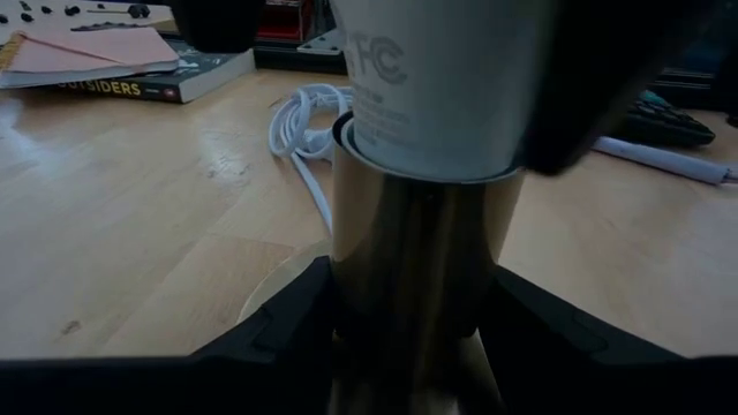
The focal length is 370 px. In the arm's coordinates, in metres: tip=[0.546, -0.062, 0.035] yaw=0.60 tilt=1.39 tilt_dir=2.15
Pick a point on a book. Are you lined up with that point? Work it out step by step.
Book: at (50, 57)
Where the gripper would land if lowered straight down: (396, 340)
Error right in the picture ≈ -0.283 m
Error up in the picture ≈ 0.251 m
Picture right, in the arm's axes = (cos(yaw), sin(yaw)) = (cos(0.60), sin(0.60)) = (0.825, 0.565)
Picture up, in the arm's axes = (-sin(yaw), cos(yaw)) = (-0.565, 0.825)
Move = error right × picture right + error up × picture up = -0.283 × (0.825, 0.565) + 0.251 × (-0.565, 0.825) = (-0.375, 0.047) m
Target = tip + move = (0.546, -0.062) + (-0.375, 0.047) = (0.171, -0.015) m
Distance to move = √((-0.375)² + 0.047²) = 0.378 m
Lined up (within 0.02 m)? 0.378 ≥ 0.02, so no
